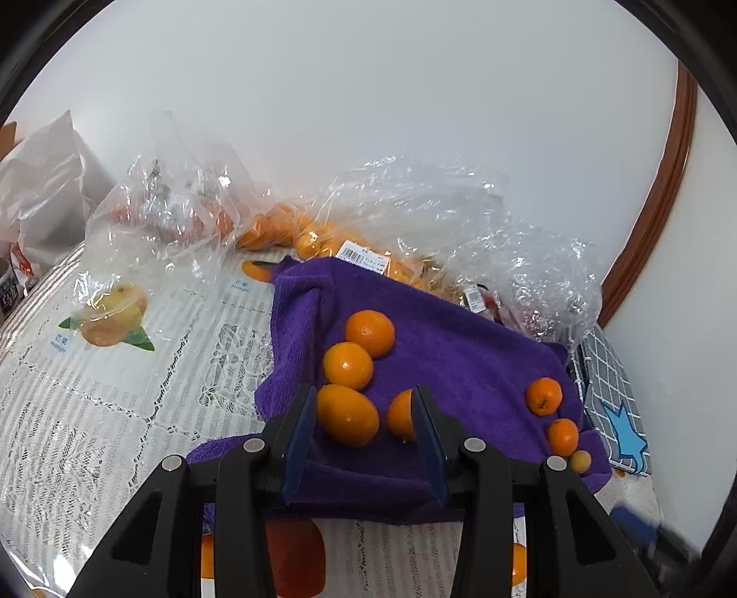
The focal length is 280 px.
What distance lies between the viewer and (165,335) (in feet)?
0.536

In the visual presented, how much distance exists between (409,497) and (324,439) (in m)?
0.059

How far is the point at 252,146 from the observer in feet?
1.034

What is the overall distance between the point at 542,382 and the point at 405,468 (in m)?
0.189

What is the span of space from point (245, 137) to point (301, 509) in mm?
415

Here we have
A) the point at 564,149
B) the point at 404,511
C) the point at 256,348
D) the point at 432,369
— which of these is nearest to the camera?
the point at 404,511

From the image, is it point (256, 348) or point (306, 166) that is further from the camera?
point (306, 166)

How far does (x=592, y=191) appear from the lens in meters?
0.392

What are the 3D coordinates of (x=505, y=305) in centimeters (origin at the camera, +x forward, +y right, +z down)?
(35.8, 19.5, -2.0)

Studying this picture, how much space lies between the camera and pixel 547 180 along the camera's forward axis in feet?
1.252

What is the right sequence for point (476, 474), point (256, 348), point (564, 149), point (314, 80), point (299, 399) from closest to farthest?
point (476, 474), point (299, 399), point (256, 348), point (314, 80), point (564, 149)

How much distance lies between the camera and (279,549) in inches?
3.90

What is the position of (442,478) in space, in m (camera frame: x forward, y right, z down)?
(0.070, 0.022, 0.045)

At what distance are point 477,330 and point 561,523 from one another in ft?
0.924

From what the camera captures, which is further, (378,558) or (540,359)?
(540,359)

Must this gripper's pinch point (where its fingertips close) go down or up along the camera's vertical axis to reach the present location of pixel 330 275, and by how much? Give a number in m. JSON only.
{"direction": "up", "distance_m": 0.072}

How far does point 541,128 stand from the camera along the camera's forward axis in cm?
32.4

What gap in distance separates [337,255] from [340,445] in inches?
8.48

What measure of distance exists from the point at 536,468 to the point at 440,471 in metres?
0.032

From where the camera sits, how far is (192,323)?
0.183 metres

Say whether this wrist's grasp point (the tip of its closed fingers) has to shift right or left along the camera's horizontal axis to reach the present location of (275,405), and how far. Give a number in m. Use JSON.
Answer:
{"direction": "left", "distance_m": 0.043}

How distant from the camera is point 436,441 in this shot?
0.081 meters

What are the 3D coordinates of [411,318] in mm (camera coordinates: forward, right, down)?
(289, 48, -1)

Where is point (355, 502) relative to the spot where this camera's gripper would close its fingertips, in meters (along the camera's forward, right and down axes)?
(-0.016, -0.004, 0.052)

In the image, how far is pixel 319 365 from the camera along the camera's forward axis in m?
0.197

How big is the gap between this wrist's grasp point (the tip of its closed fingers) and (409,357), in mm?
128

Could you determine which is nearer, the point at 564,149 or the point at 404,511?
the point at 404,511
